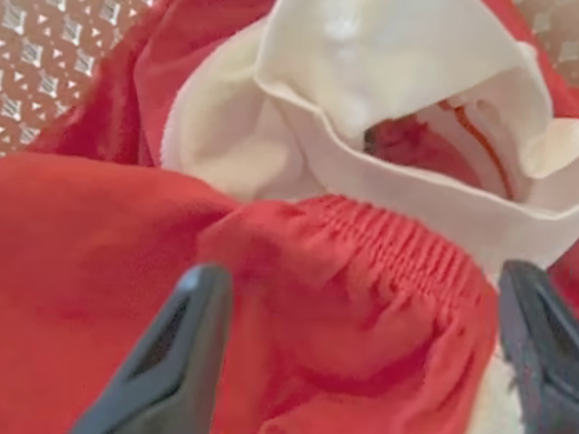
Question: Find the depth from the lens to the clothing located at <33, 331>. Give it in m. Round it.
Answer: 0.15 m

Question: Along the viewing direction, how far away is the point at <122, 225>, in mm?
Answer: 145 mm

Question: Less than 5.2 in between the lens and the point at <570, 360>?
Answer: yes

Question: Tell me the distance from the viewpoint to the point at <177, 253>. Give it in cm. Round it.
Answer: 15 cm

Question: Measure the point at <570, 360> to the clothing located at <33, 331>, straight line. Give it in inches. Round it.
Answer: 5 in

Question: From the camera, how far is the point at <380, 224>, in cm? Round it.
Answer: 14 cm

